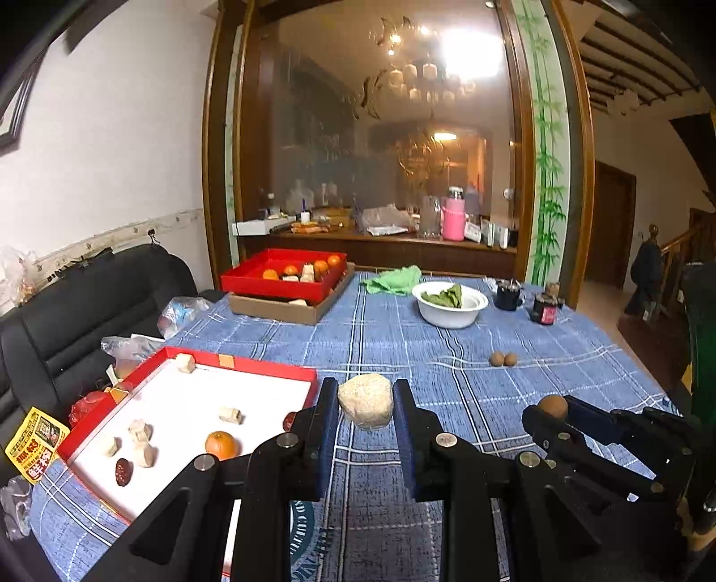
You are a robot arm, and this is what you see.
> Is the spot at pixel 203,397 nearer to the point the photo was taken from than the spot at pixel 313,298?
Yep.
> How much depth separates the spot at pixel 419,384 from the spot at pixel 392,211, in m?
0.755
> In this picture, how far from the camera is the spot at pixel 130,409, in m?
0.255
> For the spot at pixel 212,357 and the spot at pixel 142,239, whose distance to the camera is larger?
spot at pixel 142,239
> Measure the spot at pixel 130,409 to the spot at pixel 419,384, straight line. In m, please.
0.393
> distance the spot at pixel 203,397 and the spot at pixel 142,239
In m, please.
1.323
